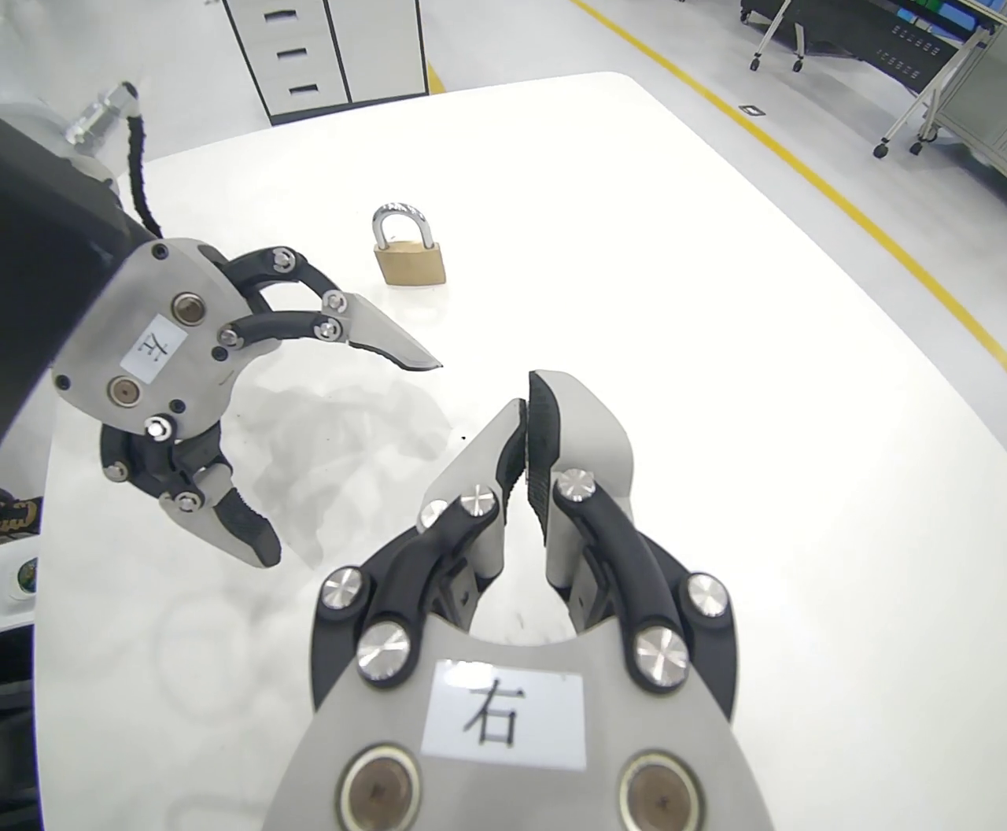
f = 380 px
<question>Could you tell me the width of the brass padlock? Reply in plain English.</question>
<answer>Roughly 4.2 cm.</answer>
